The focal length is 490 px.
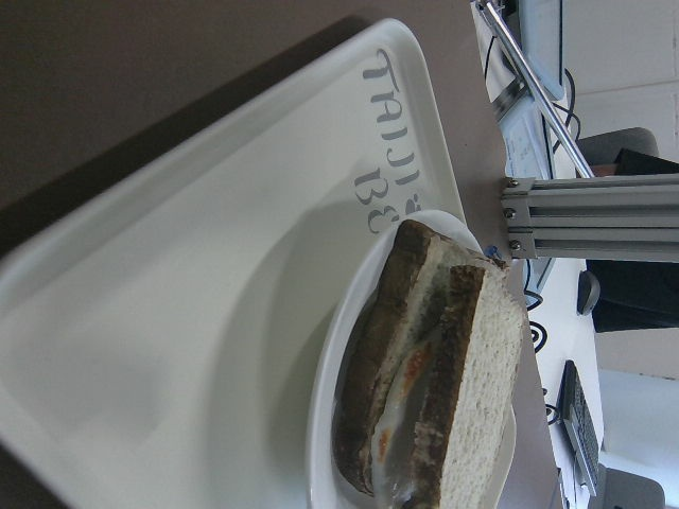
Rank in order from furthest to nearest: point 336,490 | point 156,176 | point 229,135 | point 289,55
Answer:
point 336,490, point 289,55, point 229,135, point 156,176

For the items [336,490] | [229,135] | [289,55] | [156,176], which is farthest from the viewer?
[336,490]

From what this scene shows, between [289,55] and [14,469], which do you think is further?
[289,55]

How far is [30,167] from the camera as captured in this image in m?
0.135

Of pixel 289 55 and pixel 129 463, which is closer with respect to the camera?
pixel 129 463

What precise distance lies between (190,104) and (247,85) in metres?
0.031

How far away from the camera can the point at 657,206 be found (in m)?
0.359

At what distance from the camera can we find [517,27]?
703 mm

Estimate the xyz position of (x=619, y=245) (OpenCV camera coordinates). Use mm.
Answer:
(220, -9, 389)

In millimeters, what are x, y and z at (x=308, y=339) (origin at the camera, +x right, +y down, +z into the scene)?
(-15, 39, 231)

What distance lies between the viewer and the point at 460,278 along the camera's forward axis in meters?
0.236

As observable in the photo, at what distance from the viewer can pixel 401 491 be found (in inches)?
8.87

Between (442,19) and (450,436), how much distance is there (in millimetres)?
264

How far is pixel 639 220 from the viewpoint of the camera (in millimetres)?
369

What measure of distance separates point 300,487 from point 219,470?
2.14 inches

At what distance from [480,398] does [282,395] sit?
0.101 metres

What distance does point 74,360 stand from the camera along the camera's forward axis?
0.477 feet

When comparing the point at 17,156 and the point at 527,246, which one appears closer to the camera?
the point at 17,156

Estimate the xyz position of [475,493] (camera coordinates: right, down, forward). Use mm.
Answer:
(72, 125, 261)

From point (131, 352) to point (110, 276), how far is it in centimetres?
2.6

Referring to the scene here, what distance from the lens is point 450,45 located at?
1.116 ft

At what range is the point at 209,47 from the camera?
0.180 metres

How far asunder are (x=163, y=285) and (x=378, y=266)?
0.103 m
